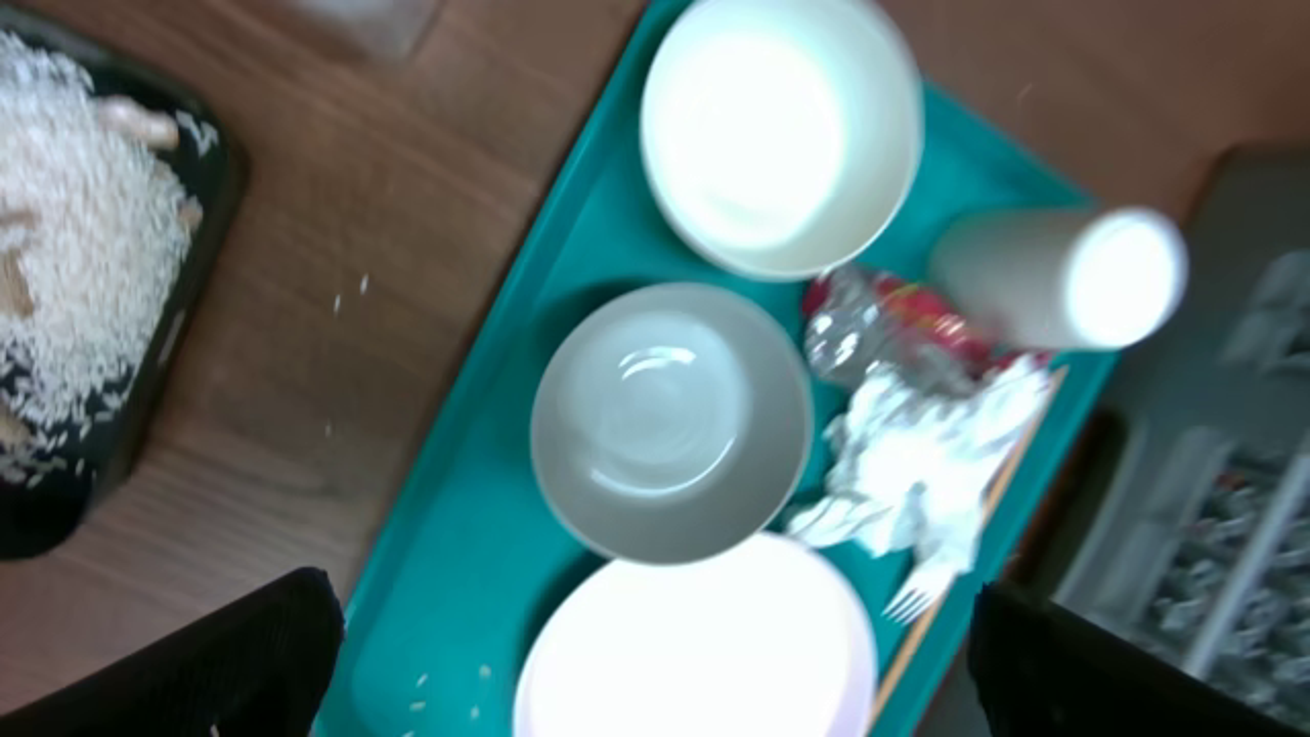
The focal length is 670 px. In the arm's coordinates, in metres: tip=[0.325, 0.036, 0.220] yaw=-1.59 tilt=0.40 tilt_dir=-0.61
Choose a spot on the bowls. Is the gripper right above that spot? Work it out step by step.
Bowls: at (672, 418)
Going straight down, the gripper lands at: (550, 392)
Gap right in the picture ~ 0.059 m
Gap up in the picture ~ -0.019 m
Picture right, in the arm's axes = (cos(yaw), sin(yaw)) = (cos(-1.59), sin(-1.59)) = (-0.019, -1.000)
Picture up, in the arm's axes = (-sin(yaw), cos(yaw)) = (1.000, -0.019)
Move = gap right * picture right + gap up * picture up = 0.059 * (-0.019, -1.000) + (-0.019) * (1.000, -0.019) = (-0.020, -0.059) m
New position = tip + move = (0.325, 0.036) + (-0.020, -0.059) = (0.305, -0.023) m
Distance to move = sqrt((-0.020)**2 + (-0.059)**2) = 0.062 m
Lined up (within 0.02 m)? 0.062 >= 0.02, so no
